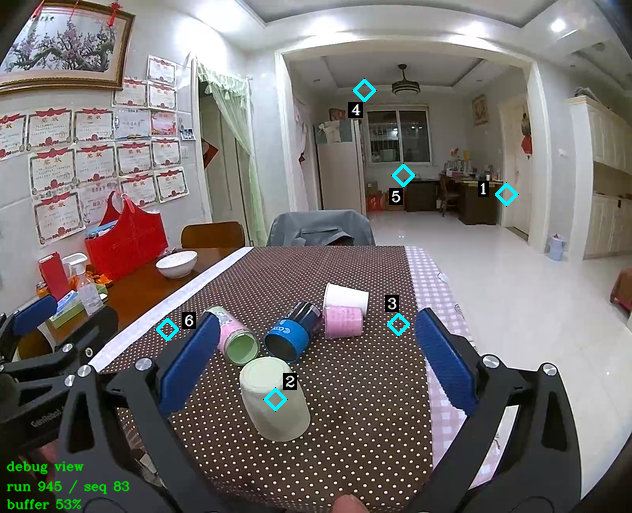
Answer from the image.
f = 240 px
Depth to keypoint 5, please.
About 15.4 feet
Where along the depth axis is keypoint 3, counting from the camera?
About 1.4 feet
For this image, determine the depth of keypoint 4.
About 13.3 feet
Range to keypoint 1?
About 9.5 feet
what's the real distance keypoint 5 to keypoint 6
About 16.5 feet
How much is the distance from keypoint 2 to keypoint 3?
About 1.0 feet
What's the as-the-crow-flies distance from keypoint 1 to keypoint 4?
About 10.6 feet
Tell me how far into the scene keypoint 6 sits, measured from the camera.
About 1.5 feet
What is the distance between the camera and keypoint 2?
About 0.7 feet
